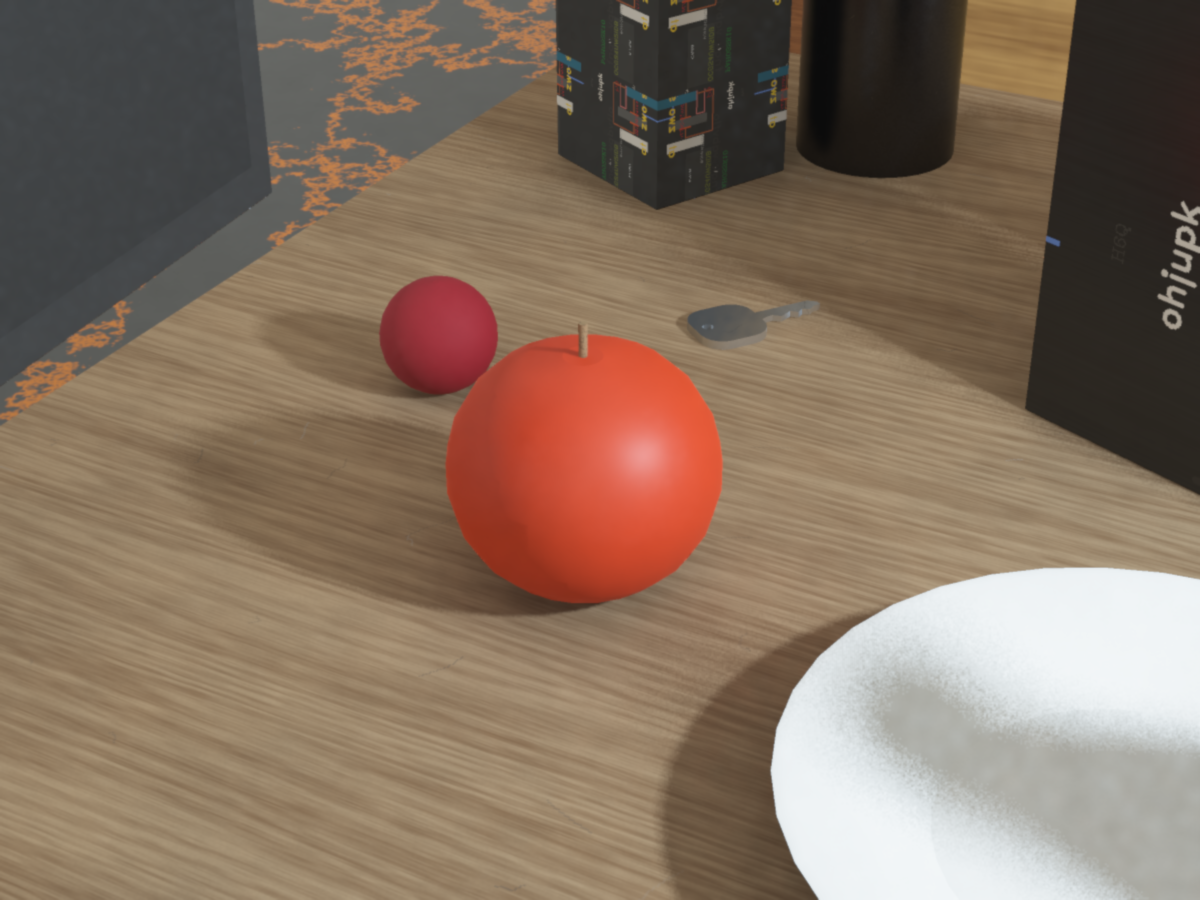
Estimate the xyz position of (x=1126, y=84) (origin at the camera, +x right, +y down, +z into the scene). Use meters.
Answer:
(0.155, -0.108, 0.588)

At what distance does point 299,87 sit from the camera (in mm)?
2954

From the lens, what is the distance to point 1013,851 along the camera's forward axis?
0.48 meters

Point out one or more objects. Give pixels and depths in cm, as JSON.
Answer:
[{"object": "ball", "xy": [438, 335], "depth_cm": 65.1}]

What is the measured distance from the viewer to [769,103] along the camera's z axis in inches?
31.96

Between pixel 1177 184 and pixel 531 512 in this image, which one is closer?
pixel 531 512

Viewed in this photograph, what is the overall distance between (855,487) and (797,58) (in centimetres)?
37.6

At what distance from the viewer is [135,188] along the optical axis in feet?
1.56

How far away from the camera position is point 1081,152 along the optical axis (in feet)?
2.00

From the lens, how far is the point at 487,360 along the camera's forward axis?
66.4 cm

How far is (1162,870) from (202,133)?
0.966 feet

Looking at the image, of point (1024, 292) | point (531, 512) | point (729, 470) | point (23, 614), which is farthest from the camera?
point (1024, 292)

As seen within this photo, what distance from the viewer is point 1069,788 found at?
499mm

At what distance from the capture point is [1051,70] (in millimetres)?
1206

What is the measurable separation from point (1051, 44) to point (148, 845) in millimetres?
875

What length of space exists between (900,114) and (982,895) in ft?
1.39

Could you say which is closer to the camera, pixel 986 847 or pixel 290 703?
pixel 986 847

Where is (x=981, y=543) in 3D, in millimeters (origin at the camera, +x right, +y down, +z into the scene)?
(115, 28, 599)
